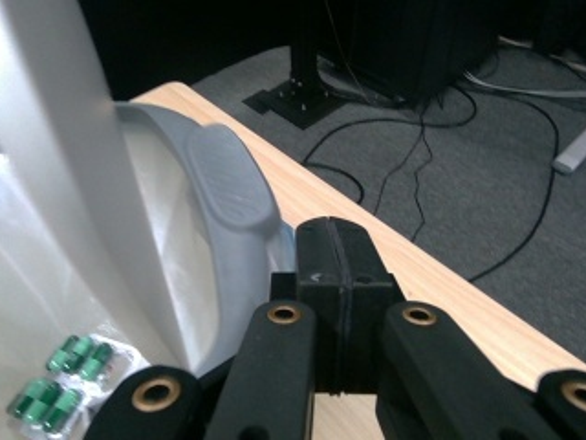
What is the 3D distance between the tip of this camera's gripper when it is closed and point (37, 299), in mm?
211

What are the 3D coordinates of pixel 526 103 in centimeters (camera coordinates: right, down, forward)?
(102.8, -51.2, 175.9)

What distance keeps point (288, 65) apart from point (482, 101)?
917 millimetres

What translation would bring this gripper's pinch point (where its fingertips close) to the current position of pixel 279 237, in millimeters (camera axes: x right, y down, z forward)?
(-13, -2, 49)

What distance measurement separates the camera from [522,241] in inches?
50.49

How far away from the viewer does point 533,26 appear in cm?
201.1

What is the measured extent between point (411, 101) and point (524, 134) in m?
0.472

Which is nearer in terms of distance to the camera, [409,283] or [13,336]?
[13,336]

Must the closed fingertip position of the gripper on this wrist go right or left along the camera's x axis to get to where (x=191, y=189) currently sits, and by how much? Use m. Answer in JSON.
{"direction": "left", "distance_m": 0.052}

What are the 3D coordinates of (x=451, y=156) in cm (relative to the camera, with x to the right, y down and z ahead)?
(61.4, -24.5, 154.9)

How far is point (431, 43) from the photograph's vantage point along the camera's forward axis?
148.5 cm

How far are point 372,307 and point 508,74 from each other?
7.246ft

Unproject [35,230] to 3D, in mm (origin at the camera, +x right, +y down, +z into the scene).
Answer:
(-150, 6, 228)

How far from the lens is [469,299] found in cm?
41.1

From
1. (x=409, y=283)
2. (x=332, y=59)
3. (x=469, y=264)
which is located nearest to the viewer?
(x=409, y=283)

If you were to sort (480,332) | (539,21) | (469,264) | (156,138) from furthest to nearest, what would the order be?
(539,21) → (469,264) → (480,332) → (156,138)

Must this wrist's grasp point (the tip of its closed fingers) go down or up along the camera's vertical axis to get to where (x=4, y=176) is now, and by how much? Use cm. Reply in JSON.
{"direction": "up", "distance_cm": 3.2}

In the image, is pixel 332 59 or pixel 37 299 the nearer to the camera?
pixel 37 299

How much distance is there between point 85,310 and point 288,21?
62.99 inches

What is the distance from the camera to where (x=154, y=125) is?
19.9cm

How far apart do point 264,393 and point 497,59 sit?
2.338 meters

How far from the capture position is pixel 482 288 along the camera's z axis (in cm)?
118.1

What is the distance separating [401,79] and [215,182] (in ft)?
5.393

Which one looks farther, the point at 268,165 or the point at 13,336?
the point at 268,165

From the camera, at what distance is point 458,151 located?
1568mm

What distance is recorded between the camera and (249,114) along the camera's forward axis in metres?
1.743

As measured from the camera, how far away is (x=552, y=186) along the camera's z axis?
56.45 inches
